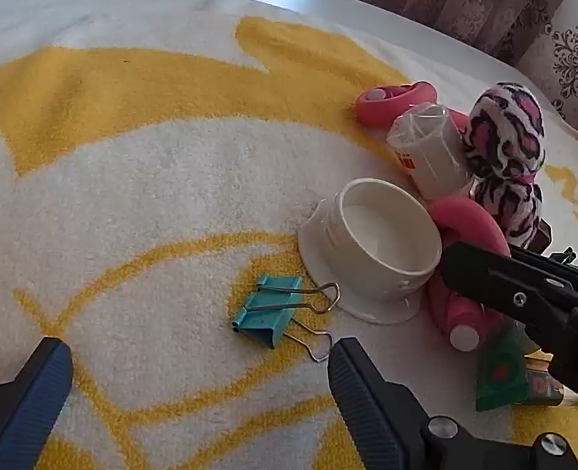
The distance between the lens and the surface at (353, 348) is 0.111 meters.
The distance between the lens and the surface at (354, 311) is 0.159 meters.
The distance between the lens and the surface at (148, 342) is 0.123 meters.
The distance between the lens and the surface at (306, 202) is 0.189 meters.
